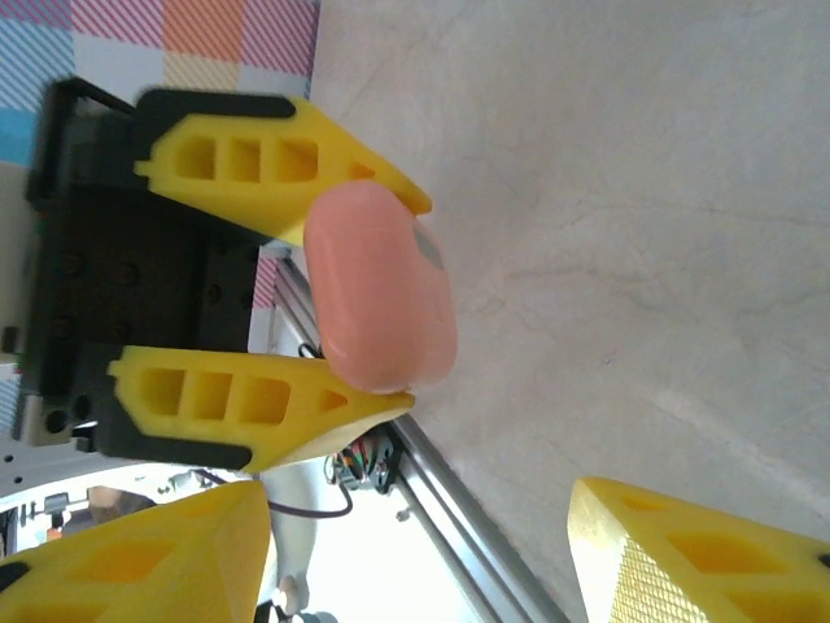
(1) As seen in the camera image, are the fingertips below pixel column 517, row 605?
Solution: No.
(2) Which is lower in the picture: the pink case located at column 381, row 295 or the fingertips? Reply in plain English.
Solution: The fingertips are lower in the picture.
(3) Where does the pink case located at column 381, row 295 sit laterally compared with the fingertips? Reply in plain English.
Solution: Lining my fingers up with the pink case takes a sideways move of 0.7 cm to the left.
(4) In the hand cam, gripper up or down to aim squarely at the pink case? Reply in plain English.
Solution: In image space, the end effector points at the pink case after moving up.
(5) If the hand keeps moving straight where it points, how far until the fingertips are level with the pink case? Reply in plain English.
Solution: In the gripper's forward direction, the gap from the tips to the pink case measures 1.8 cm.
